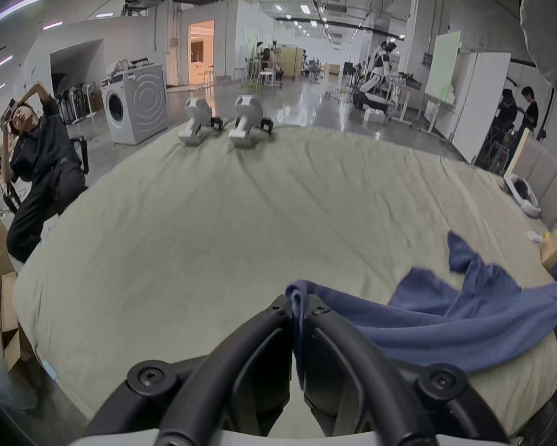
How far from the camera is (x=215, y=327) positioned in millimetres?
269

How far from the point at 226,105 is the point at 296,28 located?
4306 millimetres

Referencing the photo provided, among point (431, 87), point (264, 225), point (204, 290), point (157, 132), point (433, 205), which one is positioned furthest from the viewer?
point (431, 87)

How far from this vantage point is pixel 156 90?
5.635 feet

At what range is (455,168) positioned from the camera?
2.390 feet

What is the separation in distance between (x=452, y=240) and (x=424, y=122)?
15.495 feet

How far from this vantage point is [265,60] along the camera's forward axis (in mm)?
4435

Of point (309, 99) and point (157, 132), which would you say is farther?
point (309, 99)

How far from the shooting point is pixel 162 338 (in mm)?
246

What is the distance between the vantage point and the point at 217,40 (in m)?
4.552

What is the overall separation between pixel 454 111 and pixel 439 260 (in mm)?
3911

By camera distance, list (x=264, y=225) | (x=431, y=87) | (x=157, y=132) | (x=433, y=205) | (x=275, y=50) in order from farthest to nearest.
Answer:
(x=275, y=50) → (x=431, y=87) → (x=157, y=132) → (x=433, y=205) → (x=264, y=225)

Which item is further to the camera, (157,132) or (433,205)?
(157,132)

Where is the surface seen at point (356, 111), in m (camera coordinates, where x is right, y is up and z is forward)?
(1.450, 2.117, 3.304)

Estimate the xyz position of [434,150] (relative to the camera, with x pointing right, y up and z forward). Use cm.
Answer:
(226.2, 103.5, 227.0)

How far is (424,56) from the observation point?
9.967 feet

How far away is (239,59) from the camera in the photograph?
5.002m

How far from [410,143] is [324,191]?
8.857ft

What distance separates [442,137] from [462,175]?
3.177m

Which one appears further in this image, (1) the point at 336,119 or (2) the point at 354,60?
(2) the point at 354,60

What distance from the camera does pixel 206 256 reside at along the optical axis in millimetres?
362

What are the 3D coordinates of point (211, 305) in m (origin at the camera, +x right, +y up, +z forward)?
(-0.105, -0.128, 0.294)

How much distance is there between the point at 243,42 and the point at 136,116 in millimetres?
5501
